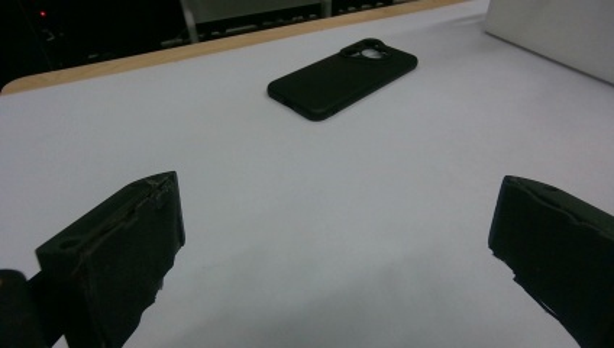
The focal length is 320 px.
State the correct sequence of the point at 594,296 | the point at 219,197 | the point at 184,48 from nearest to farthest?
the point at 594,296 < the point at 219,197 < the point at 184,48

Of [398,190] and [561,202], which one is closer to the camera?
[561,202]

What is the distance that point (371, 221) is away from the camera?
0.658 feet

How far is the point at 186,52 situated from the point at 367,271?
401mm

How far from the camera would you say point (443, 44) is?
1.305 feet

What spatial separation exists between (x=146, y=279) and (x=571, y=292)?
0.306 feet

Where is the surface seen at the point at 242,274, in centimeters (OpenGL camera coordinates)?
(-3.6, -5.6, -17.6)

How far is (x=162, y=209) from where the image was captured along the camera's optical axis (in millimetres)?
77

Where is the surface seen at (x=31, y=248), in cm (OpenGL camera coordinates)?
(-16.8, -4.5, -19.0)

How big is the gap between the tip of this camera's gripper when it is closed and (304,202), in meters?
0.100

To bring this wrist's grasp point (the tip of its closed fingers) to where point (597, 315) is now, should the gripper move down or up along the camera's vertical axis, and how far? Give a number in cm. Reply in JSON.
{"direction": "down", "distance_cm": 2.1}

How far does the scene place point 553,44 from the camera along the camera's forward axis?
1.143ft

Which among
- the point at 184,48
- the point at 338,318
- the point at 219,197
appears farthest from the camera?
the point at 184,48

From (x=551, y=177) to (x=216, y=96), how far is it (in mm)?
293

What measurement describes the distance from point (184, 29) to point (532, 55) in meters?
1.753

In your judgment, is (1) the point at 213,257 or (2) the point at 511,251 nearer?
(2) the point at 511,251

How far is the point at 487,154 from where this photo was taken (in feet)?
0.805

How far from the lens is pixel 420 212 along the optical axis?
0.205m

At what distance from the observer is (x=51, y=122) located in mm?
287

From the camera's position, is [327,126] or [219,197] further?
[327,126]

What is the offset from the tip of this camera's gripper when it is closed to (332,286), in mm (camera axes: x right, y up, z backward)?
(4, -53, -56)

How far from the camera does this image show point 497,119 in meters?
0.279

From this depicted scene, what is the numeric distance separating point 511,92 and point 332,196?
0.232m

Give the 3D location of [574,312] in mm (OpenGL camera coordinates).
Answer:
(57, -30, -67)

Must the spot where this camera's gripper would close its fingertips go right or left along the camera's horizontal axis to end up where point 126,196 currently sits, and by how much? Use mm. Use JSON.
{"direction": "left", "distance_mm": 51}

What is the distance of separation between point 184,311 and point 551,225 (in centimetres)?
16.0

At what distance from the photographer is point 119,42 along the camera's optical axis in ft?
5.197
